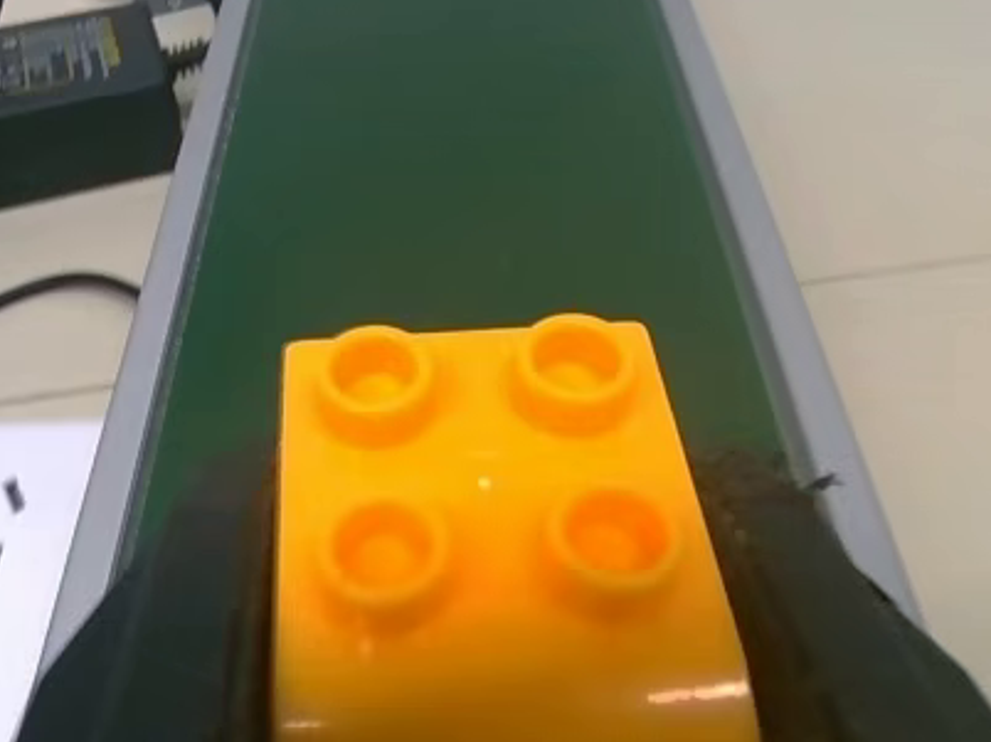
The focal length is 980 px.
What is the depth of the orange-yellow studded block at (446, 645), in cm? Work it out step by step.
Real size: about 3.2 cm
Edge pixels: (269, 652), (737, 636)
Size in the image = sqrt((737 - 269)^2 + (652 - 636)^2) = 468 px
Depth = focal length * real size / size in the image = 980 * 3.2 / 468 = 6.7 cm
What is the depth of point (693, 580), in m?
0.07
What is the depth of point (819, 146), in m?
0.30
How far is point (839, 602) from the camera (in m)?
0.07
